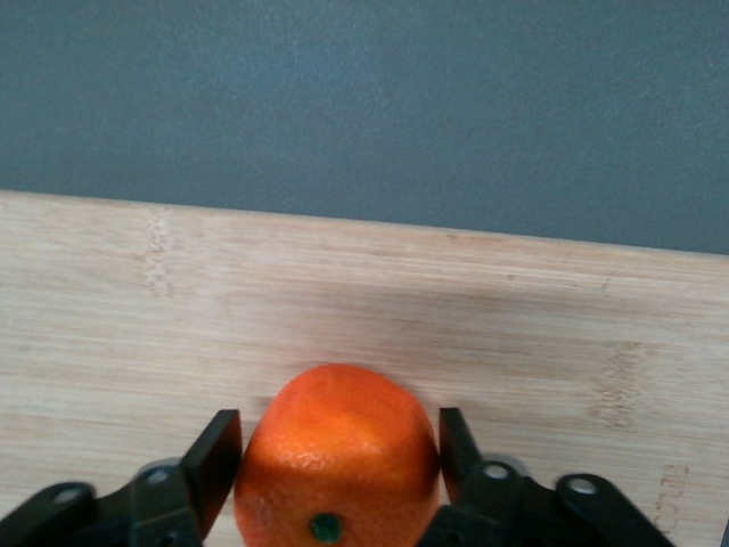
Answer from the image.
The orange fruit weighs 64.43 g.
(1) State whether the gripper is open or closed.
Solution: The gripper is partly open, with its jaws on either side of a fruit.
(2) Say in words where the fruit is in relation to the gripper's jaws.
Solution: Between the two jaws
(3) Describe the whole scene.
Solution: A round orange citrus fruit with a green stem spot sits between two black gripper jaws at the bottom of the view. Beneath it is a light wooden surface with visible grain, and a plain blue-grey surface fills the top of the photo.
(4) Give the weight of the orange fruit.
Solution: 64.43 g
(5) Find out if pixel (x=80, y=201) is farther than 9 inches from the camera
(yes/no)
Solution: No
